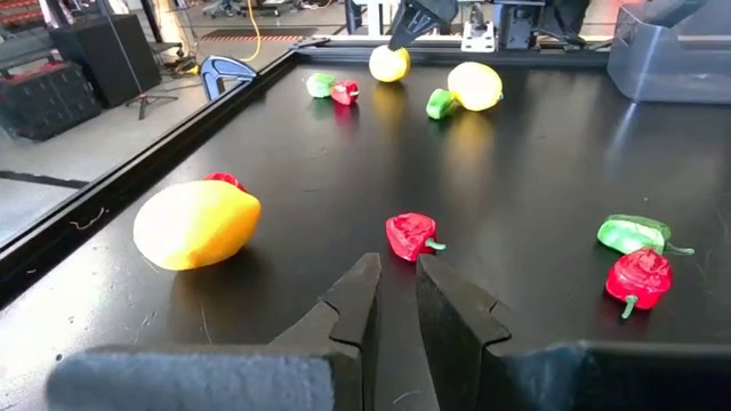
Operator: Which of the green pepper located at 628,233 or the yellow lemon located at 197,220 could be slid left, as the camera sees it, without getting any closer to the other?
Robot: The yellow lemon.
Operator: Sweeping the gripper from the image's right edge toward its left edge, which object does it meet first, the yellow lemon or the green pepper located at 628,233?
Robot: The green pepper.
